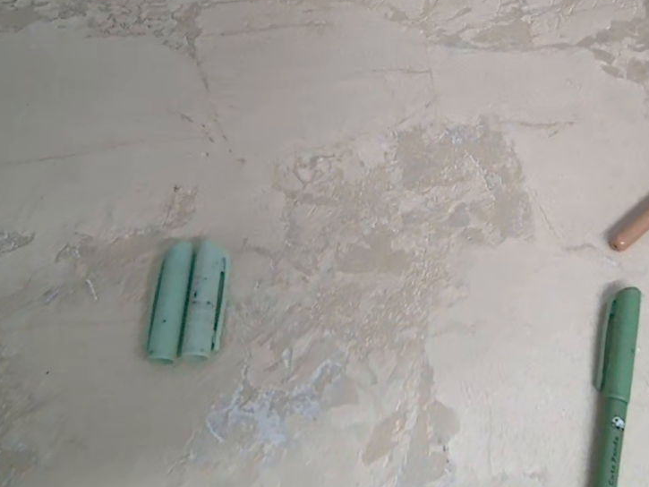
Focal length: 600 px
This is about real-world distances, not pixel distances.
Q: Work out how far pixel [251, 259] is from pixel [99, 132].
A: approx. 11.7 centimetres
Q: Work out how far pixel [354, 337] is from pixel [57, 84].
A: approx. 22.8 centimetres
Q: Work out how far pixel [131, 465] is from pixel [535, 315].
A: approx. 20.6 centimetres
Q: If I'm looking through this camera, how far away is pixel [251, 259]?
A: approx. 33.5 centimetres
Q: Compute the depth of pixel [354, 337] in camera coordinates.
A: approx. 31.3 centimetres
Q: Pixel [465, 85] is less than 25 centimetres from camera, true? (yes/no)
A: no
